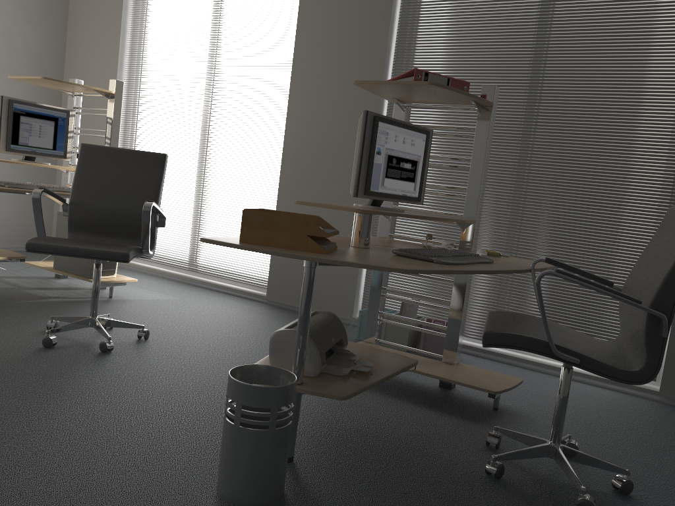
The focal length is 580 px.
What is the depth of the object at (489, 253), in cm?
282.3
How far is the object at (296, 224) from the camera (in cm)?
209.8
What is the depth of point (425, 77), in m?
2.80
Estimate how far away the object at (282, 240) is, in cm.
210.4
